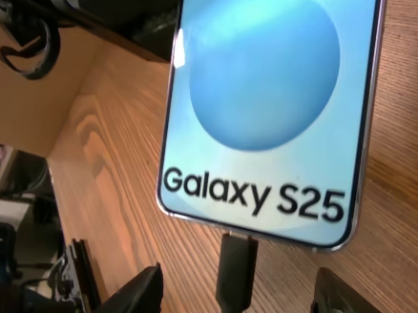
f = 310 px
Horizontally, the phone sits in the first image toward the right.
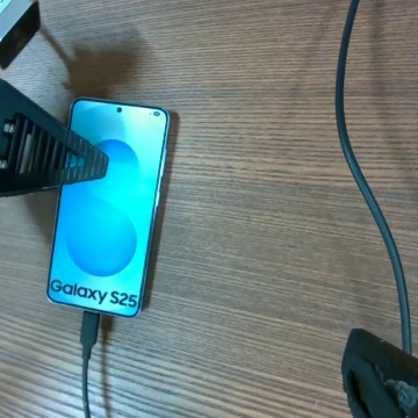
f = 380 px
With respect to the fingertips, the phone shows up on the left side of the frame.
